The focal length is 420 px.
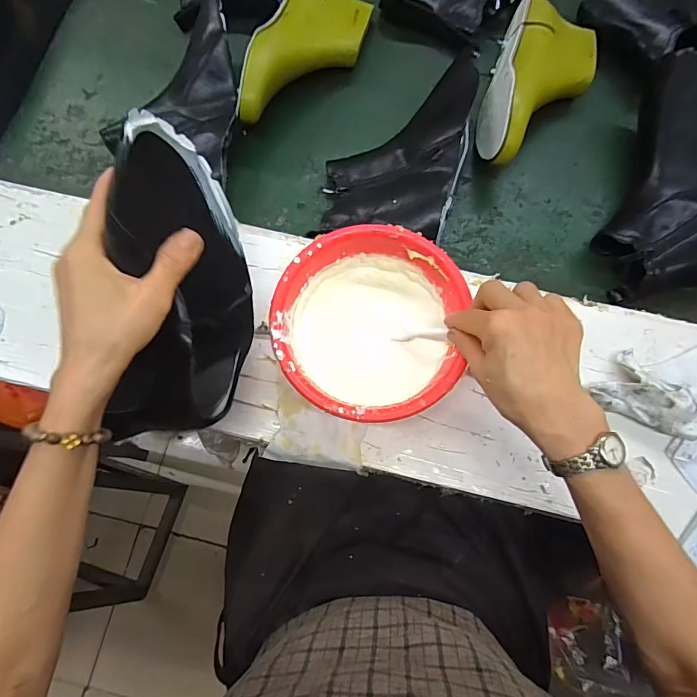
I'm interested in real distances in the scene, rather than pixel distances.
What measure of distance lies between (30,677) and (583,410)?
42.9cm

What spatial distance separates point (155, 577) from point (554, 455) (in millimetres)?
1154

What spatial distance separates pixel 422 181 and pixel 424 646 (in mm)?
447

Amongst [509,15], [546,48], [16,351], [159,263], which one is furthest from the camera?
[509,15]

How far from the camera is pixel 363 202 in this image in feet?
1.67

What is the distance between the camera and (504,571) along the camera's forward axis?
45.2cm

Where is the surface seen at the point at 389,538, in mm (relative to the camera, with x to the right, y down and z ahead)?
(48, 223, 478)

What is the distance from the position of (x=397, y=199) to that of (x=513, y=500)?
356 millimetres

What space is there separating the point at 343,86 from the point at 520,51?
0.24 m

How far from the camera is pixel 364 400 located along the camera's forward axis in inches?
16.19

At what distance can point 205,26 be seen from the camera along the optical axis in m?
0.55

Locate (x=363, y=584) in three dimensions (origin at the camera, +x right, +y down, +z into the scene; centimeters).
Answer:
(1.5, 23.5, 40.6)

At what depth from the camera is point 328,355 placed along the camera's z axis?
43.2 centimetres

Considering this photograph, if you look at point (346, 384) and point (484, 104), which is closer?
point (346, 384)

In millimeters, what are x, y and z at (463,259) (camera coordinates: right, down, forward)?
(145, -111, 533)

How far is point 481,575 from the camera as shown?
1.468 ft

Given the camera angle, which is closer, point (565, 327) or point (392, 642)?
point (392, 642)

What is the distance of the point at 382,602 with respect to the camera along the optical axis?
323mm

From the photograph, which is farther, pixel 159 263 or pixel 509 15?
pixel 509 15

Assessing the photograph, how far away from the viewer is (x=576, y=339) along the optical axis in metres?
0.32

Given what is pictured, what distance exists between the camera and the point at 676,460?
44.1cm

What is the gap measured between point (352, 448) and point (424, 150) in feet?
1.16

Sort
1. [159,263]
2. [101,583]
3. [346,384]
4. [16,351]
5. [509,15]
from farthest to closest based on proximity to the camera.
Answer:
[101,583] → [509,15] → [16,351] → [346,384] → [159,263]
